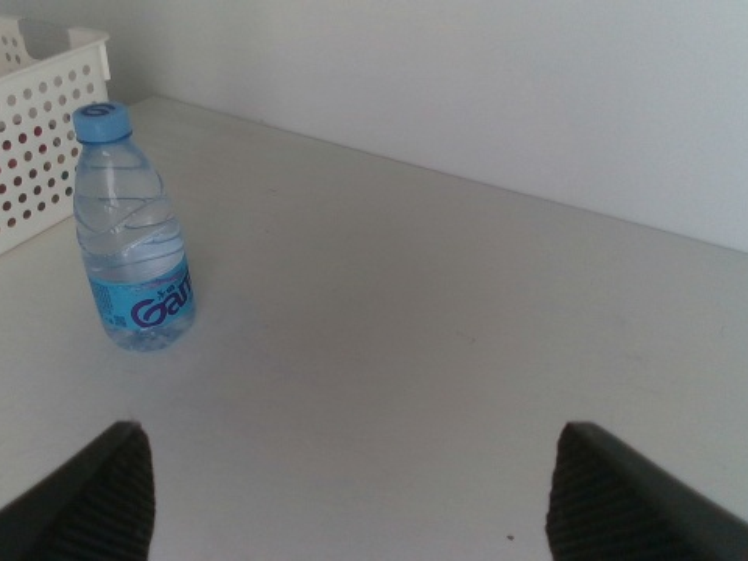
[request] Give me the longest visible dimension of the bottle located at (131, 242). (Unit: meters) Format: JSON
[reply] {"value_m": 0.167}
[request] open gripper how much for the bottle located at (131, 242) in meters? Format: JSON
[reply] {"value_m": 0.059}
[request] I'd like to know the width of the blue cap located at (103, 125). (Unit: meters) Format: JSON
[reply] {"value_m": 0.029}
[request] please estimate depth for the bottle located at (131, 242)
(Unit: meters) Format: JSON
[reply] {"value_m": 0.434}
[request] Guess how far the blue cap located at (103, 125) is from the lens. (Unit: meters) Format: JSON
[reply] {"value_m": 0.396}
